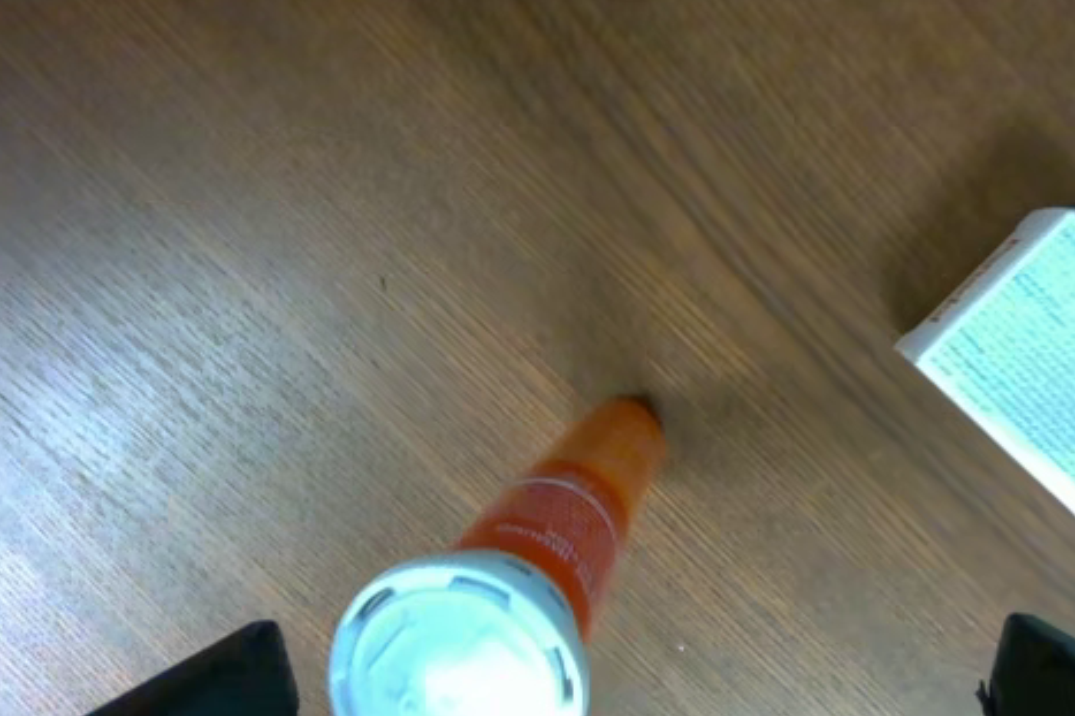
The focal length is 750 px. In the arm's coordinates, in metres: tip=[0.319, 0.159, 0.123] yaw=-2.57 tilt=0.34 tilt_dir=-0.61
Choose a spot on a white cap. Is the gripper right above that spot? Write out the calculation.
White cap: at (459, 673)
Going straight down, the gripper lands at: (704, 445)
Offset right in the image ~ -0.023 m
Offset up in the image ~ -0.002 m
Image right, in the arm's axes = (cos(yaw), sin(yaw)) = (cos(-2.57), sin(-2.57)) = (-0.841, -0.541)
Image up, in the arm's axes = (-sin(yaw), cos(yaw)) = (0.541, -0.841)
Move = offset right * image right + offset up * image up = -0.023 * (-0.841, -0.541) + (-0.002) * (0.541, -0.841) = (0.018, 0.014) m
Goal = tip + move = (0.319, 0.159) + (0.018, 0.014) = (0.337, 0.173) m
Distance to move = sqrt(0.018**2 + 0.014**2) = 0.023 m
Lined up (within 0.02 m)? 0.023 >= 0.02, so no
